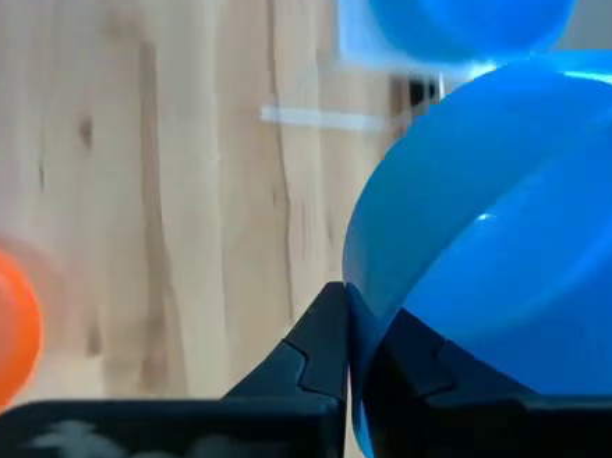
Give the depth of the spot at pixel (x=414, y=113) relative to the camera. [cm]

roughly 42.5cm

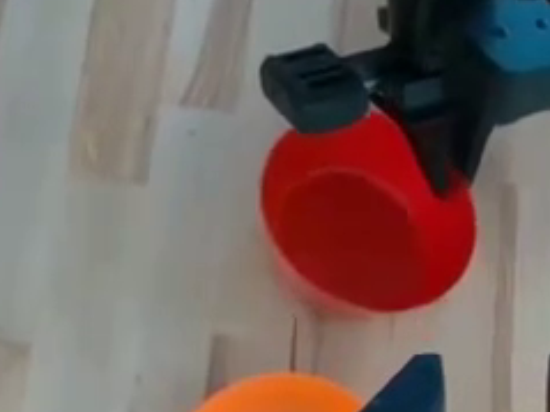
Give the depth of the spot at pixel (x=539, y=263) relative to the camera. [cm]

roughly 44.8cm

